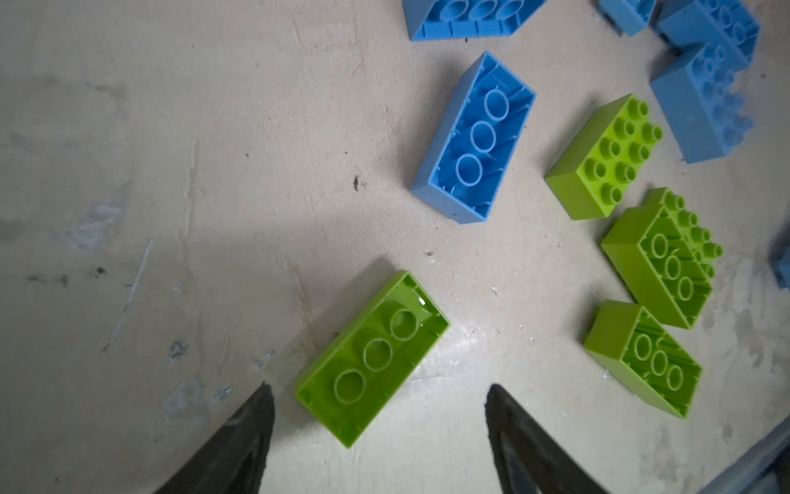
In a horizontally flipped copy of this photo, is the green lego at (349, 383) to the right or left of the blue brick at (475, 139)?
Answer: right
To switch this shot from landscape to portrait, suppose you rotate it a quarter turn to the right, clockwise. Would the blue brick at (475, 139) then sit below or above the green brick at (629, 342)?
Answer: above
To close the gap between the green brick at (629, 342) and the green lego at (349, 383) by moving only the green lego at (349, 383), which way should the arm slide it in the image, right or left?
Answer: right
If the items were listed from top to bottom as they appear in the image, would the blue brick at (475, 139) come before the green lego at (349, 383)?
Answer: yes
